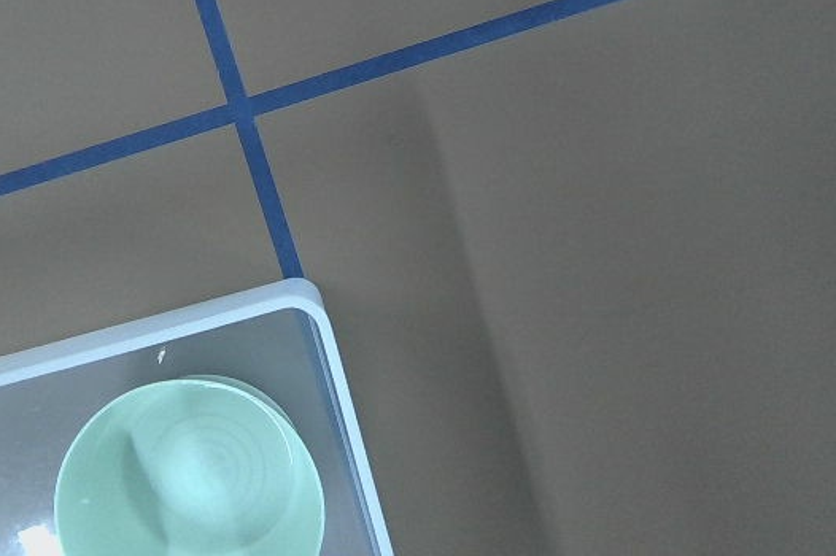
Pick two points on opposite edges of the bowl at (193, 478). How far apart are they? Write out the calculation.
Real size ≈ 12.2 cm
Edge pixels: (62, 465), (315, 465)
Apparent size = 315 - 62 = 253 px
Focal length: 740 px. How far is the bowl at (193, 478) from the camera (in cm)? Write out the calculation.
Distance = focal length · real size / apparent size = 740 · 12.2 / 253 = 35.7 cm
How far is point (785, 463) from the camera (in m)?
0.37
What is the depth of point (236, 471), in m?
0.37
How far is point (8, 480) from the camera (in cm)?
37.2
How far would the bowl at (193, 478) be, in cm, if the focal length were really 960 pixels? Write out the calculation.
Distance = focal length · real size / apparent size = 960 · 12.2 / 253 = 46.3 cm
